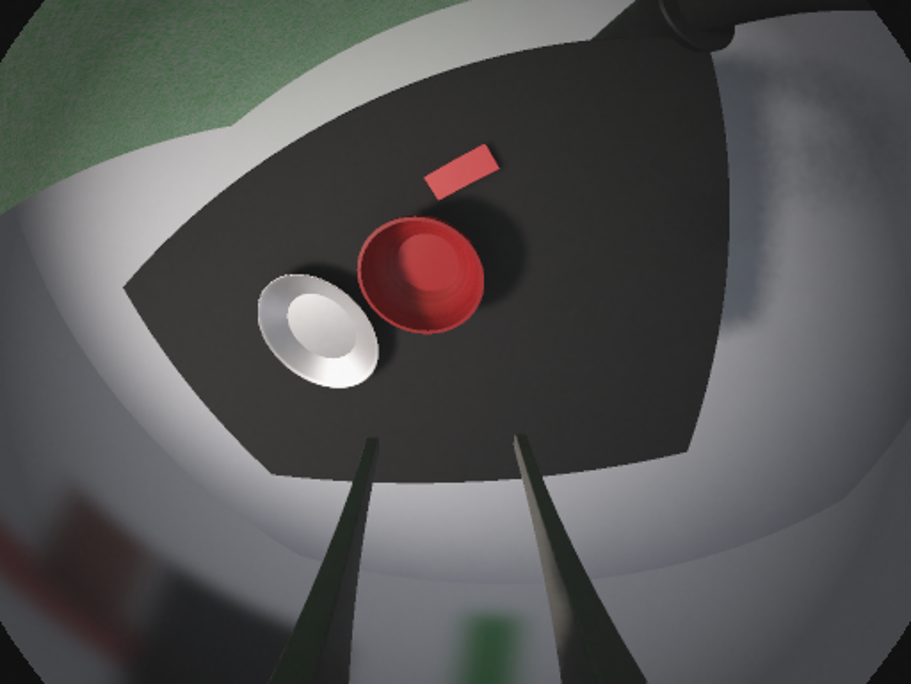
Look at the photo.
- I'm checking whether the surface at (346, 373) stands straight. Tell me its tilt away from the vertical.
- 61°
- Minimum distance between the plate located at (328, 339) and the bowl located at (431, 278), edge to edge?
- 4 cm
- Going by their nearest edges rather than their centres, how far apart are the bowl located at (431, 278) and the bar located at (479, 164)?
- 2 cm
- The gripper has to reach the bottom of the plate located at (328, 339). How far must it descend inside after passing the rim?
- 2 cm
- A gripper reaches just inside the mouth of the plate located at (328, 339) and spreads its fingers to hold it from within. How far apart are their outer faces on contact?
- 19 cm
